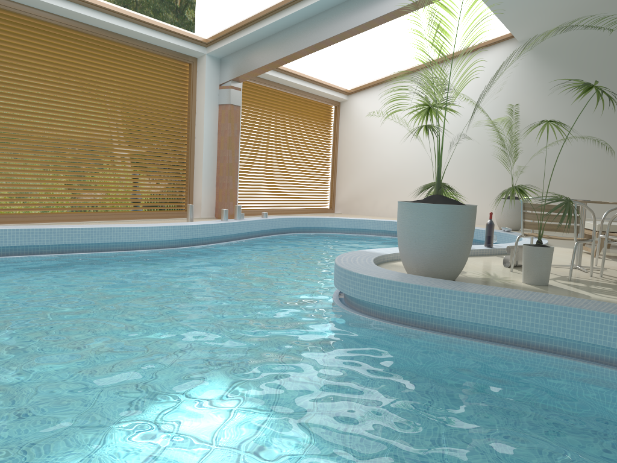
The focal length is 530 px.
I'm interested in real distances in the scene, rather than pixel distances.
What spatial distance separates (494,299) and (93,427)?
254 cm

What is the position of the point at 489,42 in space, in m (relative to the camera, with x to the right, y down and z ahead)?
(4.11, -4.29, 12.12)

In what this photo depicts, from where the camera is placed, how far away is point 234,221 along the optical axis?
29.1ft

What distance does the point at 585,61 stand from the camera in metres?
11.2

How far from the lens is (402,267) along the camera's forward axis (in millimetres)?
5108

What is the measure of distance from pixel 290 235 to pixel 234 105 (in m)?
2.71

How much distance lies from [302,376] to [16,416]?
52.1 inches

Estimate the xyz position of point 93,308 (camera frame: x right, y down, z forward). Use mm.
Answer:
(-1620, 580, 4031)

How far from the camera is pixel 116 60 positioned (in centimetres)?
885

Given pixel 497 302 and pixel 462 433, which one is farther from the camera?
pixel 497 302

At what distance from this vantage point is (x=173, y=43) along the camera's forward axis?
9233mm

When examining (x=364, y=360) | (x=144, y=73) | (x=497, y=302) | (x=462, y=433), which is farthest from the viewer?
(x=144, y=73)

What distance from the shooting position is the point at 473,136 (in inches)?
494

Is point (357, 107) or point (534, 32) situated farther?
point (357, 107)

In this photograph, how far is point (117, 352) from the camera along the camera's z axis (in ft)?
9.99

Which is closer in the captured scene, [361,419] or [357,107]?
[361,419]

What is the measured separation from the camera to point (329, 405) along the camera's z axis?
8.07 ft

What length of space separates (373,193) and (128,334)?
36.5ft

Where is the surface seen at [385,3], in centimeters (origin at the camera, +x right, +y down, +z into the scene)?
(119, -354, 828)

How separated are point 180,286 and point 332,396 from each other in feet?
9.19

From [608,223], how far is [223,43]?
23.5 ft

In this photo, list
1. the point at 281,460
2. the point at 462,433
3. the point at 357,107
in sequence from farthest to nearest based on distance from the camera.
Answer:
1. the point at 357,107
2. the point at 462,433
3. the point at 281,460

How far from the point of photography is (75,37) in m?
8.25
